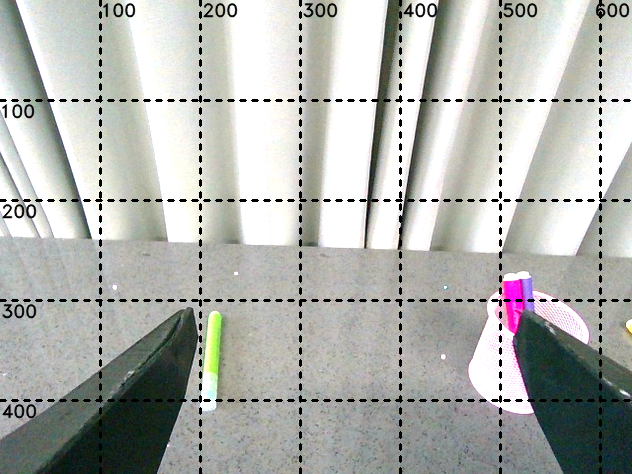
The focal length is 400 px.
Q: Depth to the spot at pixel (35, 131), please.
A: Somewhere near 54.6 centimeters.
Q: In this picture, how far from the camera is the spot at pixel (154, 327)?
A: Depth: 48.2 centimeters.
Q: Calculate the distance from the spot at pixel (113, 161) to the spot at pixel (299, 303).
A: Close to 35.5 centimeters.
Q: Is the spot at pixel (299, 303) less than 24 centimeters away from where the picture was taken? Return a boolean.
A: False
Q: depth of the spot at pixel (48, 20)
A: Close to 46.8 centimeters.
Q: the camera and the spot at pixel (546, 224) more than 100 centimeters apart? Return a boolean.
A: False
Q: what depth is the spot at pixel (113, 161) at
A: Roughly 59.3 centimeters from the viewpoint.
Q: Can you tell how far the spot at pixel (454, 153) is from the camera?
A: Its depth is about 59.0 centimeters.
